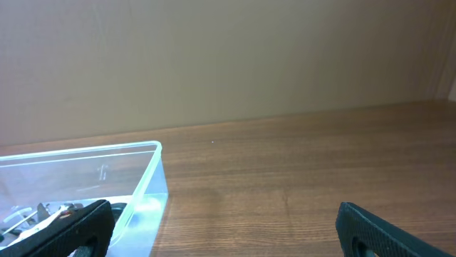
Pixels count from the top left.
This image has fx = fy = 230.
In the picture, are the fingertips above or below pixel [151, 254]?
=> Above.
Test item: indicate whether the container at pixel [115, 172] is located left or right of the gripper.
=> Left.
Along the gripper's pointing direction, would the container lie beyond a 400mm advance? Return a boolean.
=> False
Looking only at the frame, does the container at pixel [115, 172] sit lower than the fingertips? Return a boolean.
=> False.
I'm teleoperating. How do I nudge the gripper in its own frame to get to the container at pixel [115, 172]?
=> 181mm left, 149mm down and 236mm forward.
